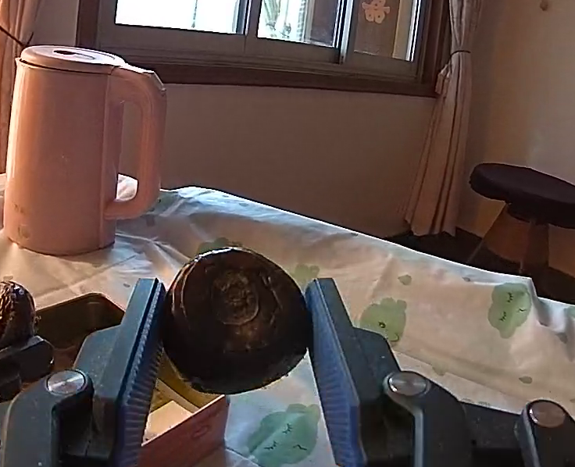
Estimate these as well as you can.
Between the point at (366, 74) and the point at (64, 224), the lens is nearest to the point at (64, 224).
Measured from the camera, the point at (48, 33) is 0.98 meters away.
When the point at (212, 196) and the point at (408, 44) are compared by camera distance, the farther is the point at (408, 44).
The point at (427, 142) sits 2.35 meters from the camera.
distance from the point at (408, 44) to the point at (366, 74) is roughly 0.46 meters
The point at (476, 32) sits 2.23 meters from the camera.
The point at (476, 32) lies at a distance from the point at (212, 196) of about 2.21 meters.
